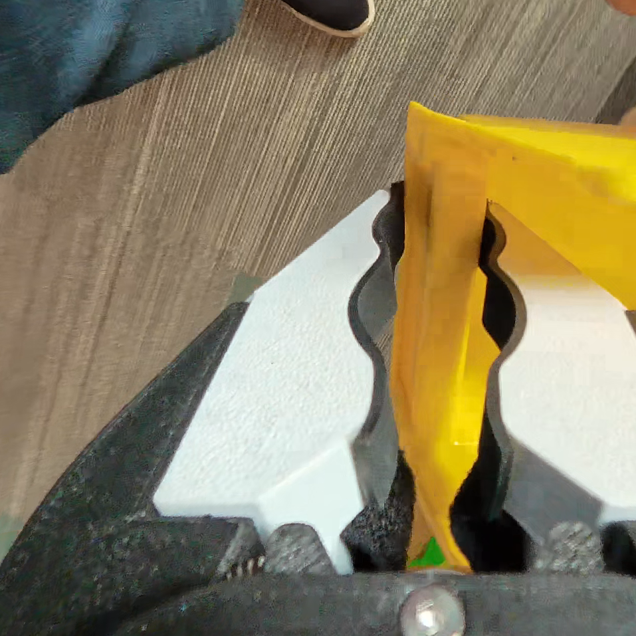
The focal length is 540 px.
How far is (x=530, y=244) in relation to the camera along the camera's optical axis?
0.336 feet

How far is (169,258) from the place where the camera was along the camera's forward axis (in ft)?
3.624

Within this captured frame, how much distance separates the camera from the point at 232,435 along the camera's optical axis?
7.8 cm

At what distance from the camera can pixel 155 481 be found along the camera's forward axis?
0.074 m

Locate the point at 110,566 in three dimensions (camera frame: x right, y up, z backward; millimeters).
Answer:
(-20, -25, -67)

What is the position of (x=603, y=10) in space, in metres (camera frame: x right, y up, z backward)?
(0.451, 0.490, -0.720)

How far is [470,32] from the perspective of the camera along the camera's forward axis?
0.777m

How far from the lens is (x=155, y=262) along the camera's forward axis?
3.656 feet

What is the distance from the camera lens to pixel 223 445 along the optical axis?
7.7 centimetres

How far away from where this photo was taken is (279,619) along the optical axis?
0.181 ft

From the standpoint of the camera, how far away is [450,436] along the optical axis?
14.7 cm
